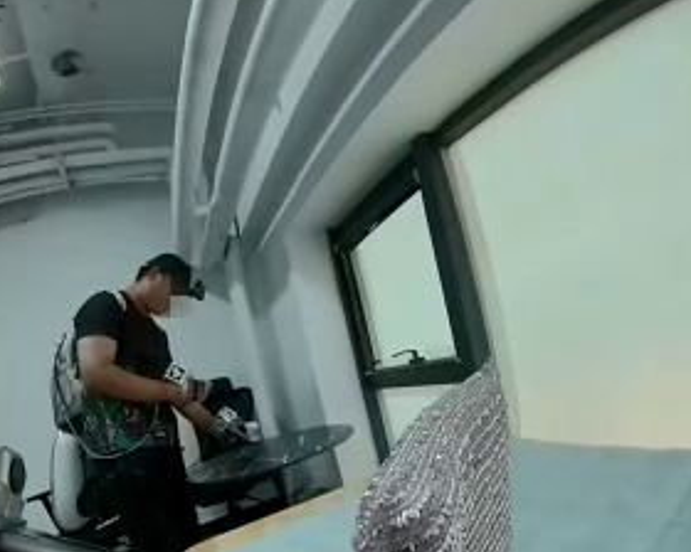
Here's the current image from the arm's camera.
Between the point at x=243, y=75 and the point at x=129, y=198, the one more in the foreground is the point at x=243, y=75.
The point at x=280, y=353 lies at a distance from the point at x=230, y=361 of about 1.5 feet.
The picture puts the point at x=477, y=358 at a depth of 4.1 feet.
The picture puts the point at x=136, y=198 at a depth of 9.3 feet.
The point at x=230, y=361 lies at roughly 9.0 feet from the camera.
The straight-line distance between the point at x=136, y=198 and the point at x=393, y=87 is 7.8 feet.
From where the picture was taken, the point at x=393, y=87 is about 3.8 feet away.
